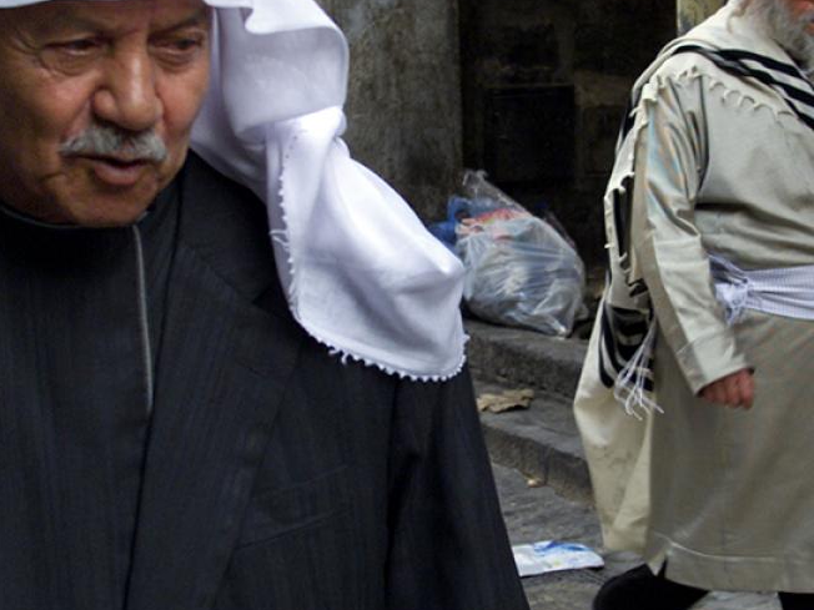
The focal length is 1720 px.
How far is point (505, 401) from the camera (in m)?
6.117
